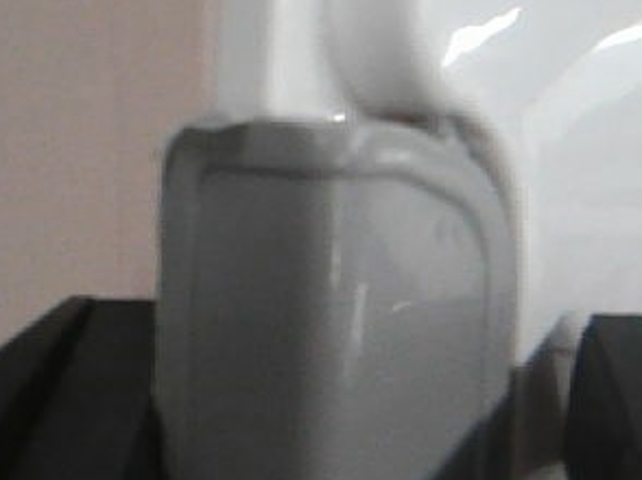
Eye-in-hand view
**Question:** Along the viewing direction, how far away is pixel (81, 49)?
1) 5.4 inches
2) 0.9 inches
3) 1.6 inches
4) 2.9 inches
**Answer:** 1)

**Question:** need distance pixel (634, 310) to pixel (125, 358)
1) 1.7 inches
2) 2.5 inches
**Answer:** 2)

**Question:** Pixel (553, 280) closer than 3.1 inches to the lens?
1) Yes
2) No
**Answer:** 2)

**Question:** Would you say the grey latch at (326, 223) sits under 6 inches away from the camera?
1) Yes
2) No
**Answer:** 1)

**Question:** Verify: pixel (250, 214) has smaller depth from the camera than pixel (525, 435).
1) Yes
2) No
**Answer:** 1)

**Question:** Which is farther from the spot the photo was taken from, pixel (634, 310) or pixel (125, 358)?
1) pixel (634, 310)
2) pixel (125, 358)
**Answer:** 1)

